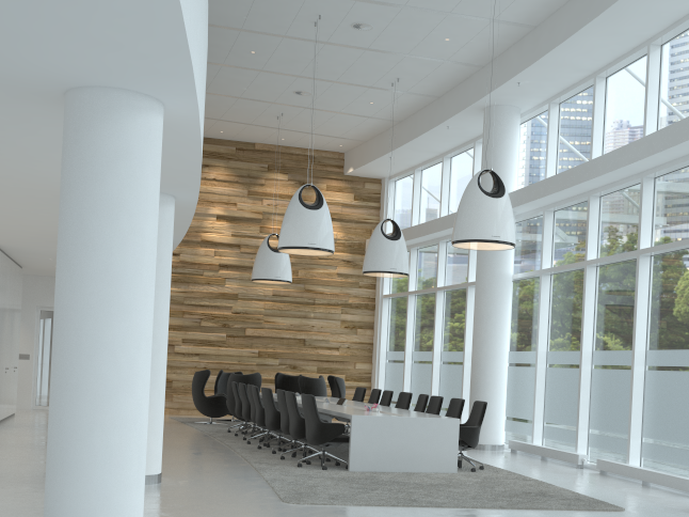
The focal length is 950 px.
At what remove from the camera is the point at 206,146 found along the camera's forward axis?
76.6 feet

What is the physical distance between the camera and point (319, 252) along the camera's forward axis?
14683mm

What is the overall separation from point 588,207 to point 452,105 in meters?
4.31

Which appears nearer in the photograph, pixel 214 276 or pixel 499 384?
pixel 499 384

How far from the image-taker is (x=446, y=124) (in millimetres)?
18736

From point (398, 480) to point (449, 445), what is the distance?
1.35 m

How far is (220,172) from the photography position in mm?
23376

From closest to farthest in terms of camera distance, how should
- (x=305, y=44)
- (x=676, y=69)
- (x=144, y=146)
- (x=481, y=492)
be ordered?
(x=144, y=146) < (x=481, y=492) < (x=676, y=69) < (x=305, y=44)

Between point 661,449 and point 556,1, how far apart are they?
6.48 metres

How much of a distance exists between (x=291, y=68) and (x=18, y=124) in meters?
10.5

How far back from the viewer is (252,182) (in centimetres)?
2351

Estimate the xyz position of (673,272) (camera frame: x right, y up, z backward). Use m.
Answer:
(4.40, -0.19, -12.57)

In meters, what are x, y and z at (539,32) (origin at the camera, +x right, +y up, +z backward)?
(2.97, 3.41, -14.79)

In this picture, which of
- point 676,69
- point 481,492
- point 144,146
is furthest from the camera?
point 676,69

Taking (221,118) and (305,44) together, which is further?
(221,118)

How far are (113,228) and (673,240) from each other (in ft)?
28.5

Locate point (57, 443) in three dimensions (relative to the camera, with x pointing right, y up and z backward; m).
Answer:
(-1.90, -1.22, -6.21)

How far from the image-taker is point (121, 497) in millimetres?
6193

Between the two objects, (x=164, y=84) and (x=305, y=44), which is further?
(x=305, y=44)

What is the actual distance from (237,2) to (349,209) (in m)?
9.84

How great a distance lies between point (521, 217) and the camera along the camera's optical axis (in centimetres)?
1728

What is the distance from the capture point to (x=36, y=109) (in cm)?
710

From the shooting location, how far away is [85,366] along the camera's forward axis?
620cm
